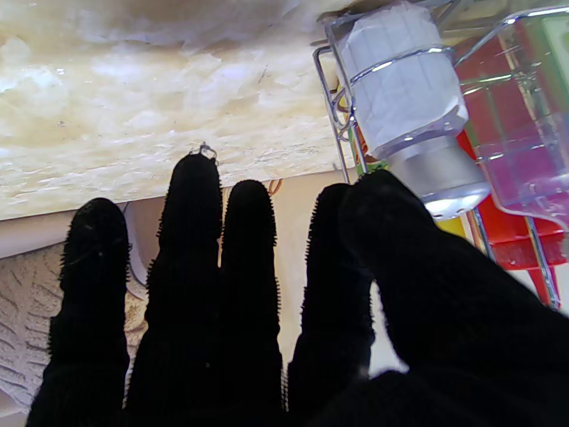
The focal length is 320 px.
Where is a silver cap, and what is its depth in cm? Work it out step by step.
Pixel: (432, 166)
Edge pixels: (414, 143), (468, 210)
Size in the image = sqrt((468 - 414)**2 + (210 - 143)**2) = 86 px
Physical size ~ 3.4 cm
Distance = focal length * physical size / size in the image = 320 * 3.4 / 86 = 12.7 cm
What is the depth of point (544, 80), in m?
0.120
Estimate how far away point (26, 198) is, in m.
0.306
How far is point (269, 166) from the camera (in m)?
0.383
